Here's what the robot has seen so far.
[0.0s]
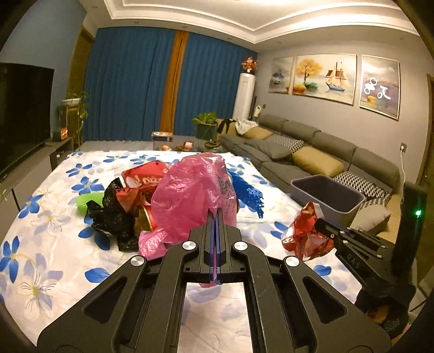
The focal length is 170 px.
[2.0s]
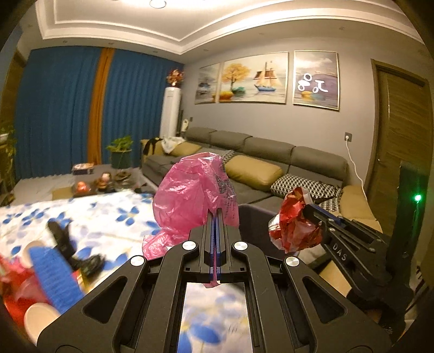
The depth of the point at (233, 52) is 2.30 meters.
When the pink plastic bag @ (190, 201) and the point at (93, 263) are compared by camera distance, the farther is the point at (93, 263).
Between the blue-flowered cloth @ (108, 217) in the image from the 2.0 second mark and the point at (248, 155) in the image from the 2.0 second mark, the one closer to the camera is the blue-flowered cloth @ (108, 217) in the image from the 2.0 second mark.
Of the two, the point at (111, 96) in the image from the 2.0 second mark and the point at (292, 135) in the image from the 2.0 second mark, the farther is the point at (111, 96) in the image from the 2.0 second mark.
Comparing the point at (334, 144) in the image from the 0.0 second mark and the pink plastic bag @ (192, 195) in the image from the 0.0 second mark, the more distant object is the point at (334, 144) in the image from the 0.0 second mark.
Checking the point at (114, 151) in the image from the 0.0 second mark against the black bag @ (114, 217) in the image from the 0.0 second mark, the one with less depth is the black bag @ (114, 217) in the image from the 0.0 second mark.
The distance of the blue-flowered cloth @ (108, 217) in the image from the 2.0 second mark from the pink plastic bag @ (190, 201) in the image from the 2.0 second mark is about 0.43 meters.
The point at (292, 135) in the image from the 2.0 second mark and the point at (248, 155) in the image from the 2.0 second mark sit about 0.63 meters from each other.
